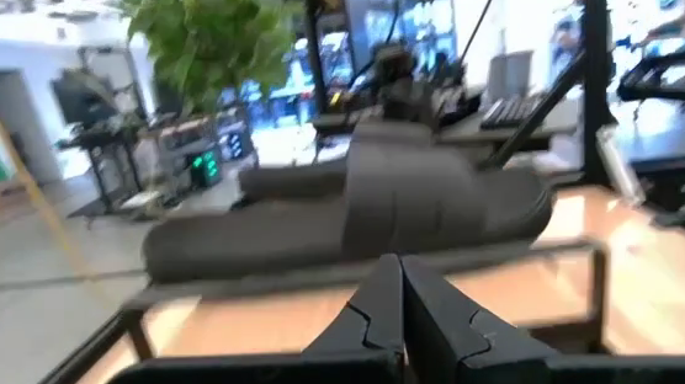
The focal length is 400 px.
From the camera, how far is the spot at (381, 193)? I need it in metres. ~0.184 meters
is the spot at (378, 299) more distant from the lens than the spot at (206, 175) nope
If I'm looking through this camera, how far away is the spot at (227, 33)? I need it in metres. ~0.487 meters
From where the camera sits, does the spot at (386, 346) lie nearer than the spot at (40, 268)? yep
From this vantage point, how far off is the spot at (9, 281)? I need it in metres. ~2.838 meters
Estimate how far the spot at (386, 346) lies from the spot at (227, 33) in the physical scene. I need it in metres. ~0.499 meters
